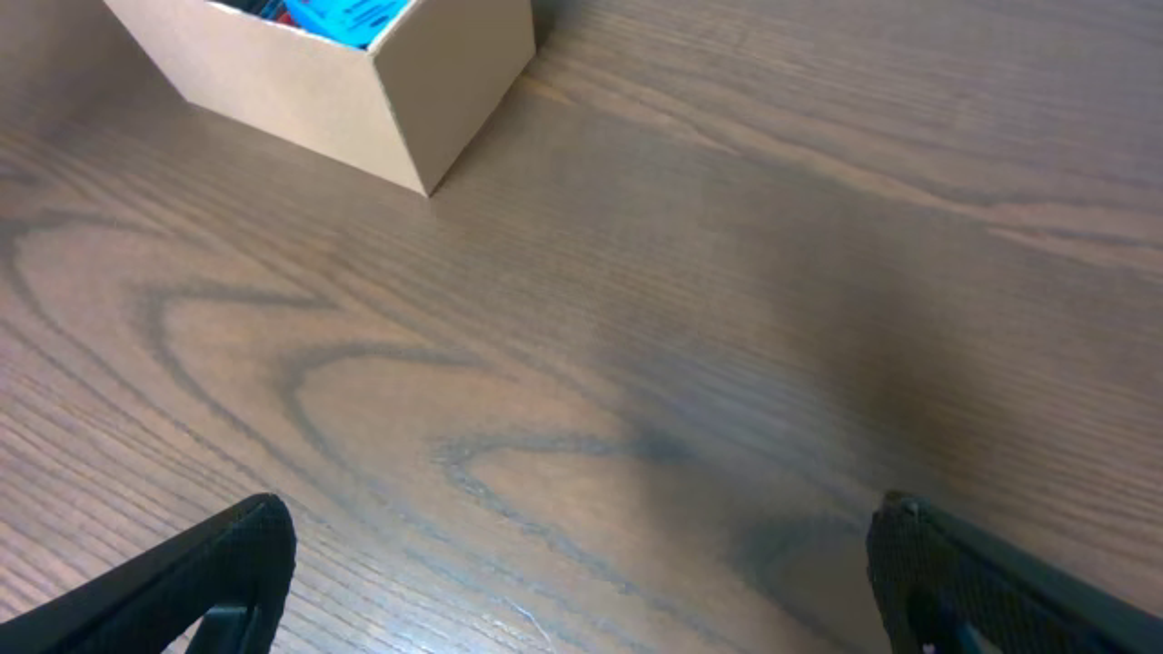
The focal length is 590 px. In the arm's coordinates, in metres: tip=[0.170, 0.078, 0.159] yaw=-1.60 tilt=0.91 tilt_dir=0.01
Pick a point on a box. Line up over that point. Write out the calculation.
Box: at (386, 106)
Going straight down, the gripper lands at: (593, 596)
Error right in the picture ≈ -0.095 m
Error up in the picture ≈ 0.204 m
Picture right, in the arm's axes = (cos(yaw), sin(yaw)) = (cos(-1.60), sin(-1.60)) = (-0.029, -1.000)
Picture up, in the arm's axes = (-sin(yaw), cos(yaw)) = (1.000, -0.029)
Move = error right × picture right + error up × picture up = -0.095 × (-0.029, -1.000) + 0.204 × (1.000, -0.029) = (0.207, 0.089) m
New position = tip + move = (0.170, 0.078) + (0.207, 0.089) = (0.377, 0.167) m
Length of the move = √(0.207² + 0.089²) = 0.225 m
Lined up to begin with (within 0.02 m)? 0.225 ≥ 0.02, so no
